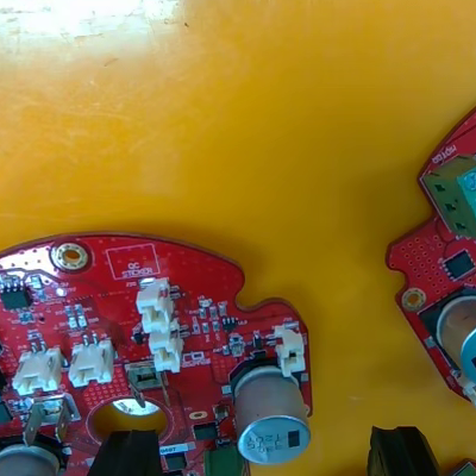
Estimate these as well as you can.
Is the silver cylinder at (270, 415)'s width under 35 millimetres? yes
